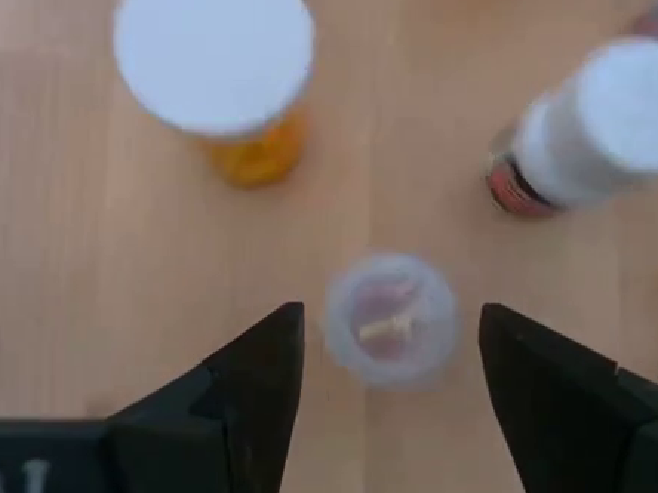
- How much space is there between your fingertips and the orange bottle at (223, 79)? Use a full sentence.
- The gap from the gripper tips to the orange bottle at (223, 79) is around 2.7 inches.
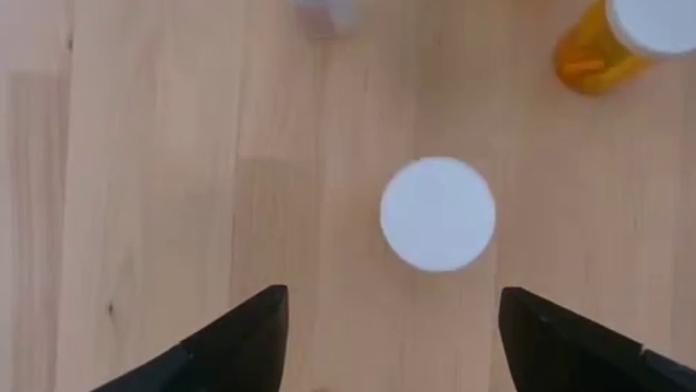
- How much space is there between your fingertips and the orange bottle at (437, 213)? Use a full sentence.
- The gap from the gripper tips to the orange bottle at (437, 213) is around 3.0 inches.
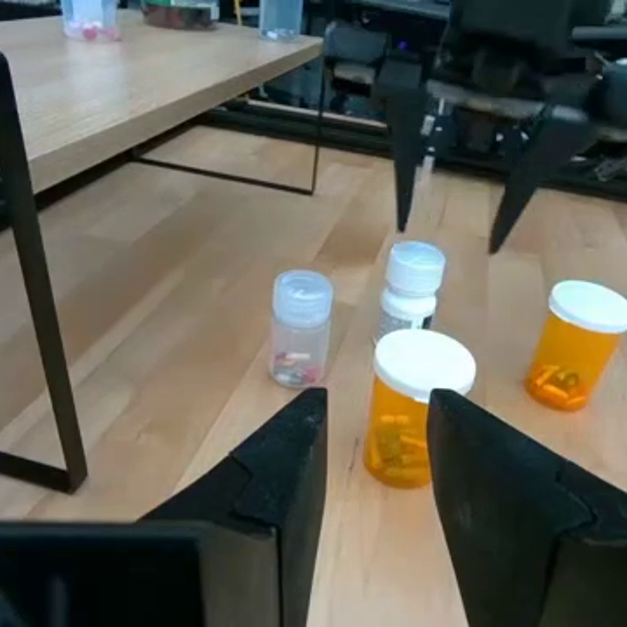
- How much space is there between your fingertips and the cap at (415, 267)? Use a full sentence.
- The gap from the gripper tips to the cap at (415, 267) is around 8.6 inches.
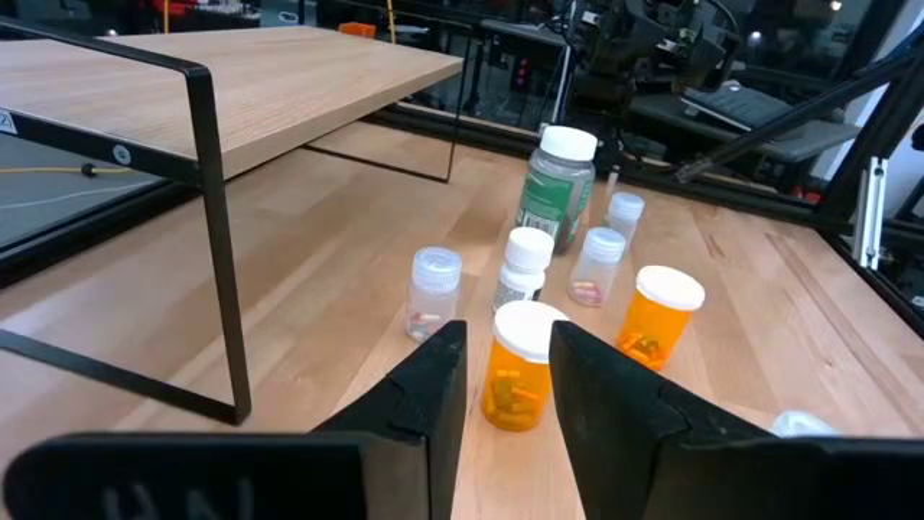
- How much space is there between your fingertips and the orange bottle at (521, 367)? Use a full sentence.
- The gap from the gripper tips to the orange bottle at (521, 367) is around 5.6 inches.
